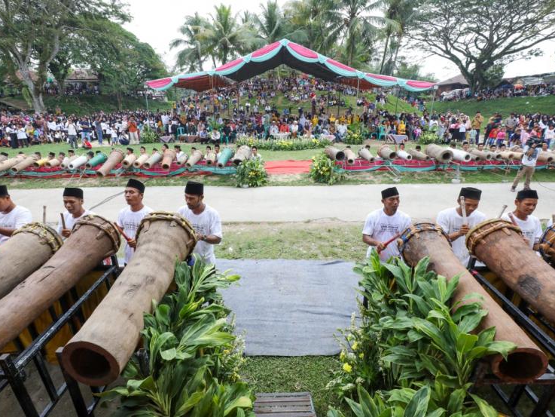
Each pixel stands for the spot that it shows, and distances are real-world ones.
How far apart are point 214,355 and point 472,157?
11323 millimetres

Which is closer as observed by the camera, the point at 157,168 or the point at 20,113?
the point at 157,168

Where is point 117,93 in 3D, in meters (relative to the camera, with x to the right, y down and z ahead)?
(-18.86, -13.44, 36.97)

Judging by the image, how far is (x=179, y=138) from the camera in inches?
782

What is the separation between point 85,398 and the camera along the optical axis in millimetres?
3123

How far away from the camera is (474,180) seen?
34.6 ft

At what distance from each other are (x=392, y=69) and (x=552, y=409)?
45.5 metres

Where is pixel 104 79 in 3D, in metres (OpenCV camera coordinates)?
(-20.67, -15.35, 37.50)

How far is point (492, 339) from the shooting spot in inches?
78.5

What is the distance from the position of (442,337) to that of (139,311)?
2.02 m

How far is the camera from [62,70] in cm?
3482

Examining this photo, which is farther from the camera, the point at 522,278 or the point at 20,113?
the point at 20,113

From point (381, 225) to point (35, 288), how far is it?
11.6ft

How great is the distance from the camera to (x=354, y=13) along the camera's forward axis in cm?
2383

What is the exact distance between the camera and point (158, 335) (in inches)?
82.3

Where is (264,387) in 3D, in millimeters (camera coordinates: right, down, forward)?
(-133, 1830, 3256)

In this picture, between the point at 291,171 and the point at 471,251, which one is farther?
the point at 291,171

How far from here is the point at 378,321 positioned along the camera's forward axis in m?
2.76

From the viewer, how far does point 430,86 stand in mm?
16539

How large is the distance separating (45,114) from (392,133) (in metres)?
26.3

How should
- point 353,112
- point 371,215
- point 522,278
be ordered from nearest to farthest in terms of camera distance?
1. point 522,278
2. point 371,215
3. point 353,112

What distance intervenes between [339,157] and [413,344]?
8.95 meters

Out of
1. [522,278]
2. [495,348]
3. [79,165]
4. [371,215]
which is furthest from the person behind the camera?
[79,165]
